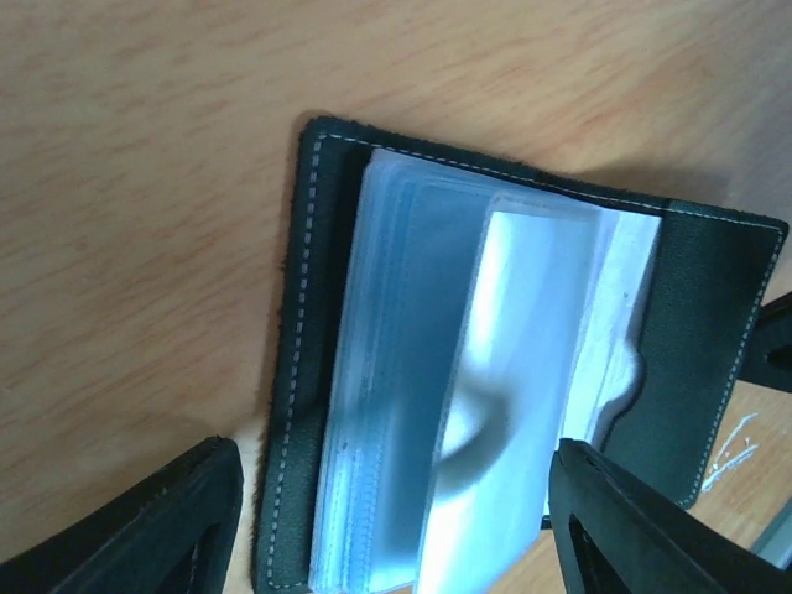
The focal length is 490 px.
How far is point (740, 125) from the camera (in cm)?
16.4
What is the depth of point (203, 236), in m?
0.09
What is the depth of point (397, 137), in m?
0.10
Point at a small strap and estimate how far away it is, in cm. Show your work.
Pixel: (769, 353)
Opposite edges: (766, 306), (766, 385)
Span in the image = 385 - 306 = 79 px
Actual span ~ 2.7 cm
Distance from the camera = focal length * actual span / span in the image = 490 * 2.7 / 79 = 16.7 cm
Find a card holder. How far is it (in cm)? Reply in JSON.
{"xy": [715, 254], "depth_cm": 14.2}
